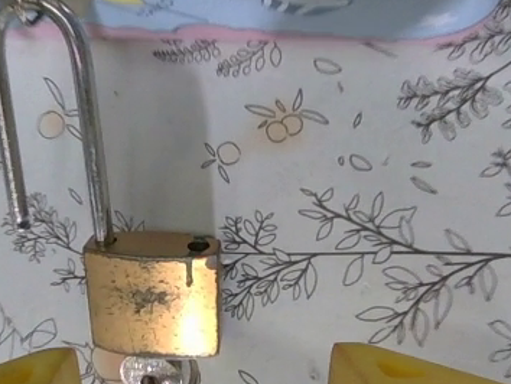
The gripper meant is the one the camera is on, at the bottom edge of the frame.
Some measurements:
Q: The tiny brass padlock seen at x=152, y=282 - right of the hand or not? (Y/N)
A: N.
Q: How far is it, along the gripper's heading, from the fingertips to the tiny brass padlock seen at x=152, y=282?
A: Approximately 2.8 cm.
